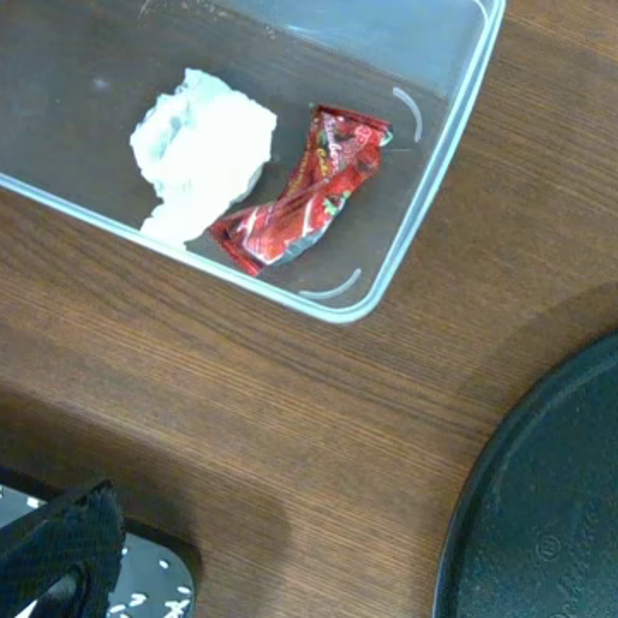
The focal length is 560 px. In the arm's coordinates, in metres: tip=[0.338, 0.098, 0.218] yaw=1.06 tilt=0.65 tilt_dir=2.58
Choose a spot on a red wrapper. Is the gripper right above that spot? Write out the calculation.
Red wrapper: at (265, 234)
Where the gripper would land: (374, 447)
Gap right in the picture ≈ -0.060 m
Gap up in the picture ≈ 0.112 m
Picture right, in the arm's axes = (cos(yaw), sin(yaw)) = (cos(1.06), sin(1.06)) = (0.489, 0.872)
Picture up, in the arm's axes = (-sin(yaw), cos(yaw)) = (-0.872, 0.489)
Move = gap right × picture right + gap up × picture up = -0.060 × (0.489, 0.872) + 0.112 × (-0.872, 0.489) = (-0.127, 0.002) m
Target = tip + move = (0.338, 0.098) + (-0.127, 0.002) = (0.211, 0.100) m
Length of the move = √((-0.127)² + 0.002²) = 0.127 m
Lined up (within 0.02 m)? 0.127 ≥ 0.02, so no
